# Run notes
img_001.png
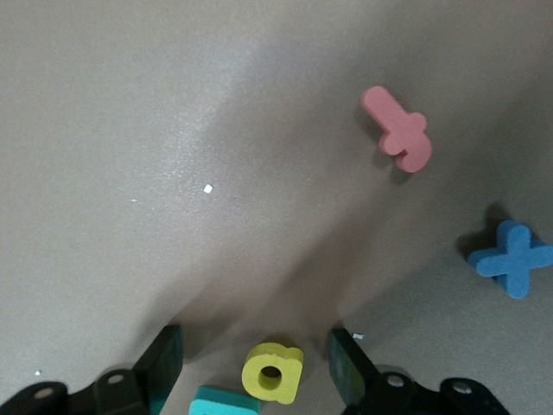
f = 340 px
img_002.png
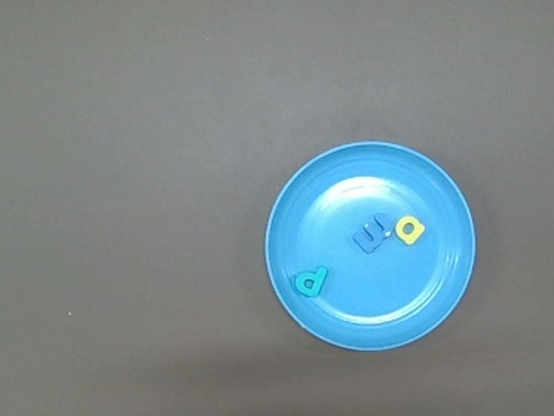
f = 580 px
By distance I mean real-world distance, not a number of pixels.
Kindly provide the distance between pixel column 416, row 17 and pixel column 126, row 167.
Approximately 31.5 centimeters
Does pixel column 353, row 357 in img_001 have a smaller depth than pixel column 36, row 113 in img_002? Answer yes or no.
Yes
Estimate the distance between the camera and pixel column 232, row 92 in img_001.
Approximately 12.3 centimeters
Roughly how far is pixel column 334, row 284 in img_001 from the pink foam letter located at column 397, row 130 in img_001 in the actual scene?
Approximately 6.4 centimeters
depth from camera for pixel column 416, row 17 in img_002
Approximately 56.4 centimeters
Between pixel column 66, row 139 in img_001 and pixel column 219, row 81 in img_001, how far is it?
Approximately 6.5 centimeters
